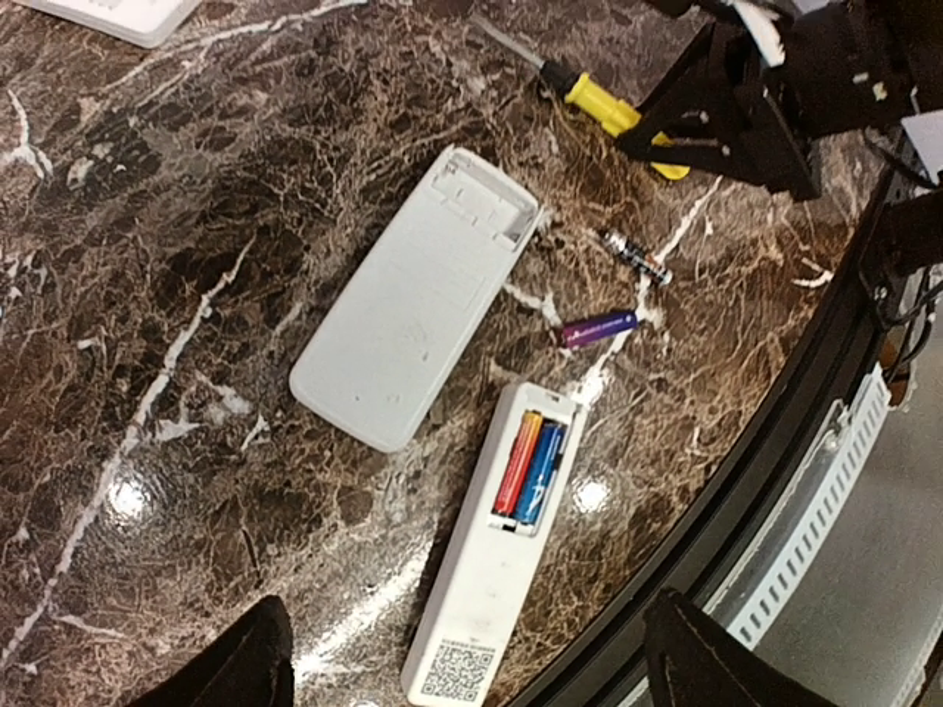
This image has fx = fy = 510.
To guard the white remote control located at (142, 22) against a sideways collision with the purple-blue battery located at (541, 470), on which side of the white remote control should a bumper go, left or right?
right
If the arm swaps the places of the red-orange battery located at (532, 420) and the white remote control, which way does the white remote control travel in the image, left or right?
right
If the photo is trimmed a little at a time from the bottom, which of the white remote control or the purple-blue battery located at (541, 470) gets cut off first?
the purple-blue battery
